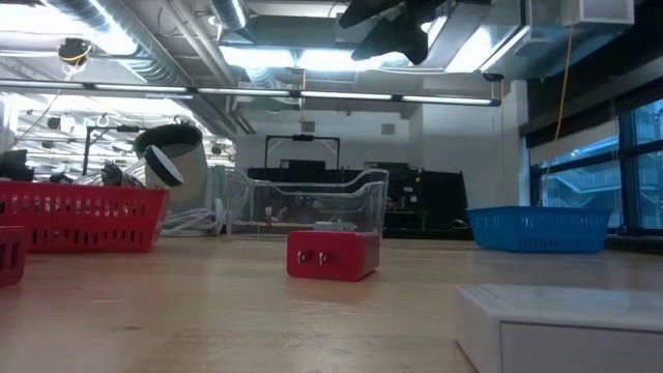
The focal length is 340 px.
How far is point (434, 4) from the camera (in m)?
0.38
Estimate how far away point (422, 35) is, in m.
0.44
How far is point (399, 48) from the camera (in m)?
0.42
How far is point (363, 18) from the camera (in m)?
0.36
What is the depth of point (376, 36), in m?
0.43
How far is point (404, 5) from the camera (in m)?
0.39
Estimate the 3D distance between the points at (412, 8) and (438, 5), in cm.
2.9
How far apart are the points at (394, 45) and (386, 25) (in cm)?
3.3
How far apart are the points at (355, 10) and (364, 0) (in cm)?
1.3
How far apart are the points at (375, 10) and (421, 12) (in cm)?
8.2
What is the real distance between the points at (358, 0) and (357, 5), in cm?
0.6
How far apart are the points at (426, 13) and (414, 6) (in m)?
0.02
